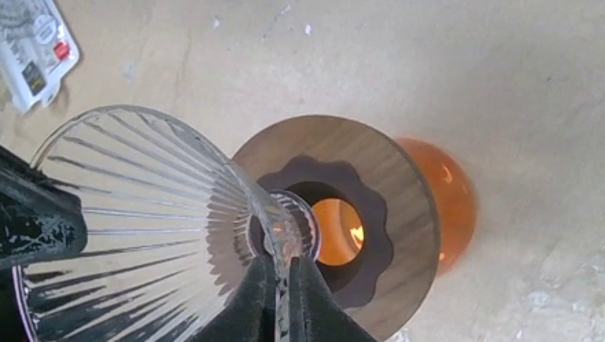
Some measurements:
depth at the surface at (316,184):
0.243 m
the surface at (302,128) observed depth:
0.244 m
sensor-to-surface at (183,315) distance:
0.196 m
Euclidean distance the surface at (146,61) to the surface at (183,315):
0.299 m
